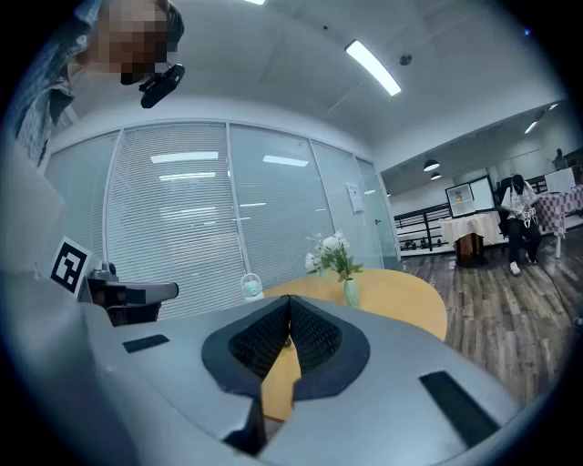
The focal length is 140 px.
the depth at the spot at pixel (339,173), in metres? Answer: 1.907m
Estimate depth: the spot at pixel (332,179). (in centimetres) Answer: 178.8cm
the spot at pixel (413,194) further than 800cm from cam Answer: nope
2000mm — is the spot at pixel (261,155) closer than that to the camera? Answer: yep
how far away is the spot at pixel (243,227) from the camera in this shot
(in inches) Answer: 42.9in
